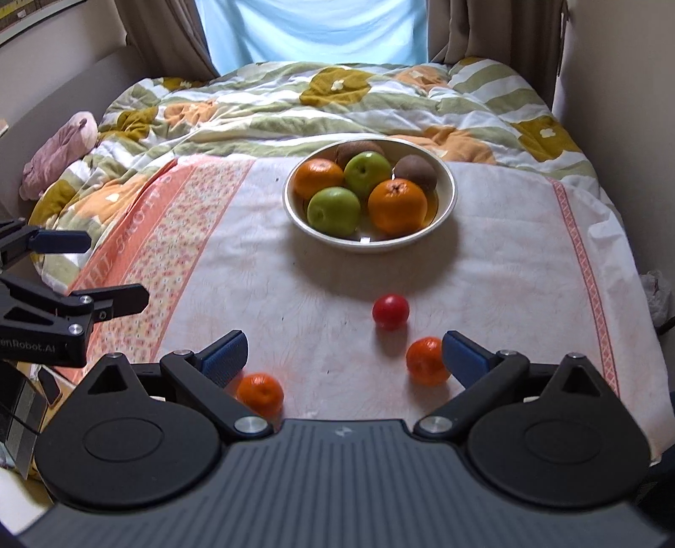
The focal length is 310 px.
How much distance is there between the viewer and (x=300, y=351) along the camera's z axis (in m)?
0.272

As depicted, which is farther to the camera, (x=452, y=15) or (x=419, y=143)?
(x=452, y=15)

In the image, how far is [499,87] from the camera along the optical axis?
878mm

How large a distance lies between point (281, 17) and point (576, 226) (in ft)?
5.257

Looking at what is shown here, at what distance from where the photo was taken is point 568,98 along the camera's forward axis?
936 mm

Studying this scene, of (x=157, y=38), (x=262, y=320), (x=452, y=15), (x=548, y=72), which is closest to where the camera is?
(x=262, y=320)

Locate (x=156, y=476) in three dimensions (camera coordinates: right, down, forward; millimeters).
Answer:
(-31, 37, 37)

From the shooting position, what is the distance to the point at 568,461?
0.037m

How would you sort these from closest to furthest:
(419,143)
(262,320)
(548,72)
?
(262,320) < (419,143) < (548,72)

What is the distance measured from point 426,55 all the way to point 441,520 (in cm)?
166.2

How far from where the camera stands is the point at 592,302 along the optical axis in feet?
0.851

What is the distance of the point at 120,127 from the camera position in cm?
100.2

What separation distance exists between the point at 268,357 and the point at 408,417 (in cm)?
13.3

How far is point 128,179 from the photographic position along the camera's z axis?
86.1cm

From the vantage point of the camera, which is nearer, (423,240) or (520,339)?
(520,339)

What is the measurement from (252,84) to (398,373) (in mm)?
1311

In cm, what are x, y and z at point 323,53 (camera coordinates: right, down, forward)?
(-9.2, -105.4, 134.9)

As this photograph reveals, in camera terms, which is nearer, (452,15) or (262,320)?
(262,320)

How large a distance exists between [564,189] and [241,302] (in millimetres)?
443

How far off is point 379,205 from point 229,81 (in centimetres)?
134.6

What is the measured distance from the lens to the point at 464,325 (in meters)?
0.270

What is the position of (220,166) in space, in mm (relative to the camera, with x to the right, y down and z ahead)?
(-198, -155, 474)

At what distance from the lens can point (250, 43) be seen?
134.0 centimetres
